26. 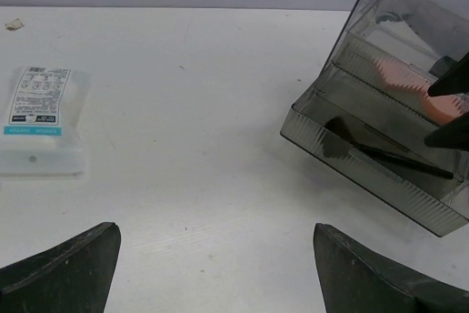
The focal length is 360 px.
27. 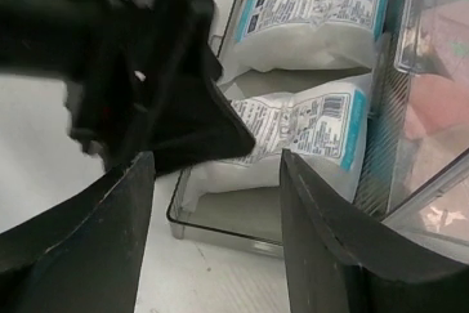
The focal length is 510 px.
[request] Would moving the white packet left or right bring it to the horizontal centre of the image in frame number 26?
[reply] right
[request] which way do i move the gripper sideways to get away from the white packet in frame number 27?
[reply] left
